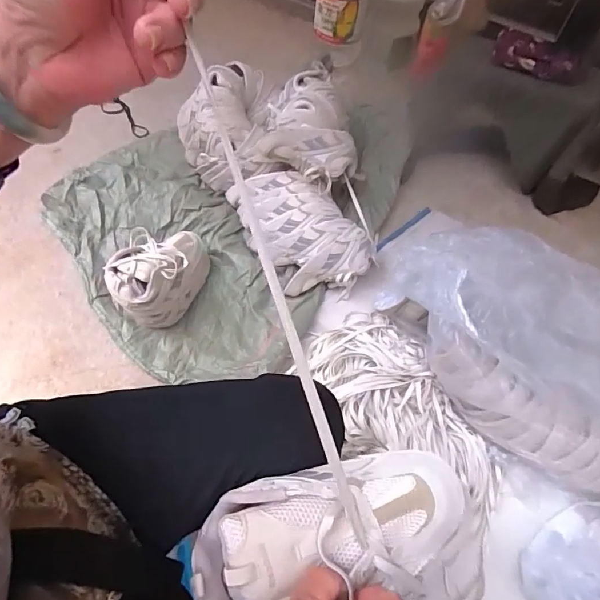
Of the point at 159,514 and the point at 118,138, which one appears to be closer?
the point at 159,514

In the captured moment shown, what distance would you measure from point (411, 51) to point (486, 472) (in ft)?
3.933

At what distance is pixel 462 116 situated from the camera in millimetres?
1156

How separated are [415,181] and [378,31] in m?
0.521

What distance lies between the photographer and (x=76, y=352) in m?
0.870

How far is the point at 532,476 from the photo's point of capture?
76.2 cm

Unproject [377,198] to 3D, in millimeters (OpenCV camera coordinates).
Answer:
(182, -245, 1107)

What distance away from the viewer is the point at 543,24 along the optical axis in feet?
4.314

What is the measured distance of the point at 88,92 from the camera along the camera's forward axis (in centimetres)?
23.7

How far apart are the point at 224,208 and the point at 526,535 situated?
876 millimetres

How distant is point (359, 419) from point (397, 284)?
273 millimetres

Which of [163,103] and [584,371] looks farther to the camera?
[163,103]

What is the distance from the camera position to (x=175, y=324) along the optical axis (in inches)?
36.39

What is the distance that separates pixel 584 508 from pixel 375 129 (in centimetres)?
97.0

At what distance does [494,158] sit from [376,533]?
3.503 feet

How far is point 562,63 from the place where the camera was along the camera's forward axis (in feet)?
3.522

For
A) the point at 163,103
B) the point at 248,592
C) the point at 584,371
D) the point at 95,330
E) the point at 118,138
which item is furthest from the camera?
the point at 163,103

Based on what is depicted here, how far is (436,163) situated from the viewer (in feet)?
3.985

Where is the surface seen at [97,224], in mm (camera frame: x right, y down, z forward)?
(-489, -178, 1028)

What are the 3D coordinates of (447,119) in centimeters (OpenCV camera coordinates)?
(36.5, -45.5, 116.8)

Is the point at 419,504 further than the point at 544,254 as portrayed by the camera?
No

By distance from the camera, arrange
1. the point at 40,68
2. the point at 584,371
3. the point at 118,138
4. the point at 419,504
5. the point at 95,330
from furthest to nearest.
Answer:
1. the point at 118,138
2. the point at 95,330
3. the point at 584,371
4. the point at 419,504
5. the point at 40,68

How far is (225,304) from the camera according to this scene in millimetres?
959
